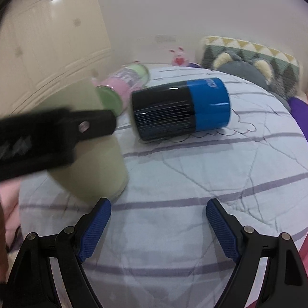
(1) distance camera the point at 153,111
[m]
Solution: 0.144 m.
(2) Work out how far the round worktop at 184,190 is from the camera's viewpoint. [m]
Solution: 0.127 m.
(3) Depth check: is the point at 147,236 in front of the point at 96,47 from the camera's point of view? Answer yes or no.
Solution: Yes.
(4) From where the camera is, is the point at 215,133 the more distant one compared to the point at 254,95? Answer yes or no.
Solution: No.
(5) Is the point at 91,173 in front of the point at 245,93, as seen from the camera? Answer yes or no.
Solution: Yes.
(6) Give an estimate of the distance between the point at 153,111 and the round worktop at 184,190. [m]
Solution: 0.082 m.
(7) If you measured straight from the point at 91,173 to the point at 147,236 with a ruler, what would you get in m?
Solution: 0.066 m.
